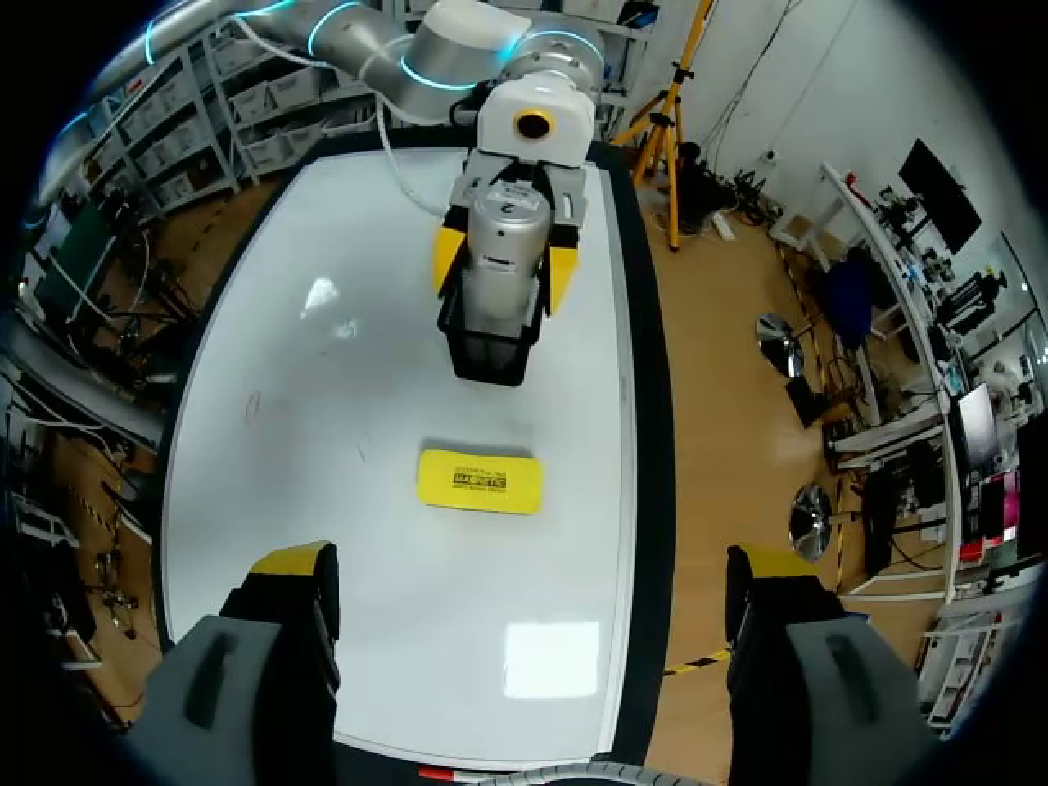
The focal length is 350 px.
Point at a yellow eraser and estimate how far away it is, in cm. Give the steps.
Pixel: (500, 483)
Endpoints: (418, 475), (541, 488)
Apparent span = sqrt((541 - 418)^2 + (488 - 475)^2) = 124 px
Actual span ≈ 10.8 cm
Depth = focal length * actual span / apparent span = 350 * 10.8 / 124 = 30.5 cm
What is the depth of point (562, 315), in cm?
38.6
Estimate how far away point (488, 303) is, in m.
0.233
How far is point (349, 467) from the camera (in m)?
0.302
